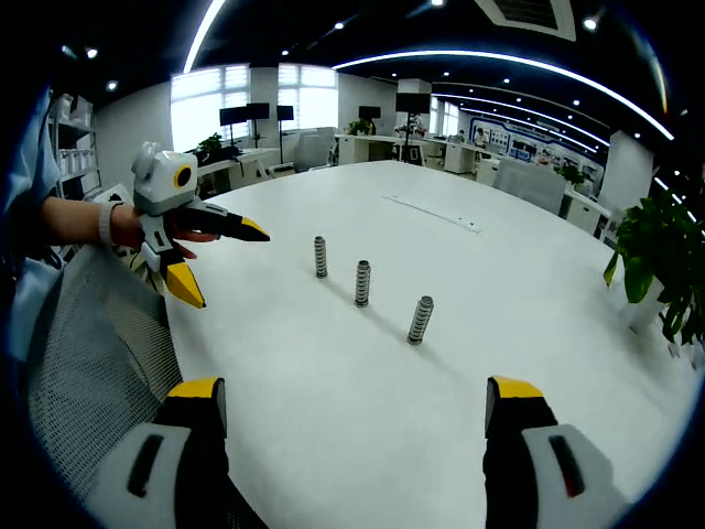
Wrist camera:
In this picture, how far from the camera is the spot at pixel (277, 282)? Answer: Approximately 0.315 m.
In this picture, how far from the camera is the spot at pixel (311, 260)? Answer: Approximately 0.362 m.
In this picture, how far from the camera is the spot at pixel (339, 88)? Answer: Approximately 4.350 m.
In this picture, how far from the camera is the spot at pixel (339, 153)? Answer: Approximately 3.747 m.
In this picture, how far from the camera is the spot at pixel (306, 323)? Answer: Approximately 0.257 m.
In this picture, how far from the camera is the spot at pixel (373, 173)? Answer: Approximately 0.902 m.
